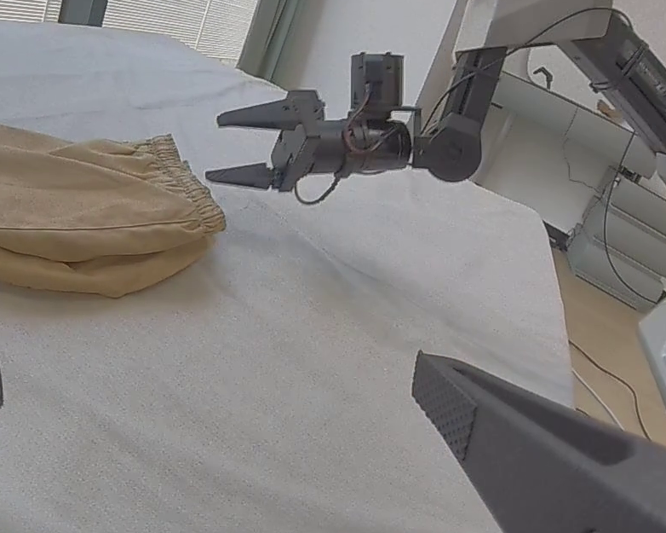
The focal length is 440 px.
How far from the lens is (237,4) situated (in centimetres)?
179.7

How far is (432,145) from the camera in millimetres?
438

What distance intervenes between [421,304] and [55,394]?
16.05 inches

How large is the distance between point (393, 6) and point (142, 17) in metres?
1.151

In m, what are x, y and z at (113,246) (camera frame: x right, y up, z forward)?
(-0.168, 0.011, 0.317)

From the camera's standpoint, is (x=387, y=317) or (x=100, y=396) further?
(x=387, y=317)

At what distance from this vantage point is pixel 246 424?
306 millimetres

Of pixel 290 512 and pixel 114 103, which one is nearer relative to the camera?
pixel 290 512

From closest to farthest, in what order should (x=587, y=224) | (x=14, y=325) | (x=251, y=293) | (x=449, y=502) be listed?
1. (x=14, y=325)
2. (x=449, y=502)
3. (x=251, y=293)
4. (x=587, y=224)

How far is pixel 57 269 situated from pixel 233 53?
6.583 ft

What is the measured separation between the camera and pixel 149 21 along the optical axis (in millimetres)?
1426

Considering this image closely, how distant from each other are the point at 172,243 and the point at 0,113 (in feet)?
1.187

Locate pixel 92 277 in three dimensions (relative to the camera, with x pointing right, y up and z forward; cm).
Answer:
(-17.9, -1.5, 30.5)

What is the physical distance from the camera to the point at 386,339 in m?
0.462

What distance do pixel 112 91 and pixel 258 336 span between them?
59.6 centimetres

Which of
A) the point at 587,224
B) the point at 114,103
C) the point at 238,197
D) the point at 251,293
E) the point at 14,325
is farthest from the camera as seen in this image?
the point at 587,224

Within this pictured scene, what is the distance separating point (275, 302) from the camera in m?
0.428

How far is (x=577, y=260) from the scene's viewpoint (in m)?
2.438

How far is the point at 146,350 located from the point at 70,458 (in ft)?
0.336

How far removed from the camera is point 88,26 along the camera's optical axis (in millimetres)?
1148

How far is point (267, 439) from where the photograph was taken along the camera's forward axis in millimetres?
305

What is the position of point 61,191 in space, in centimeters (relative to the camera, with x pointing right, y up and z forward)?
(-23.0, 5.6, 32.7)

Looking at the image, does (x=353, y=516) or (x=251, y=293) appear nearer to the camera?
(x=353, y=516)
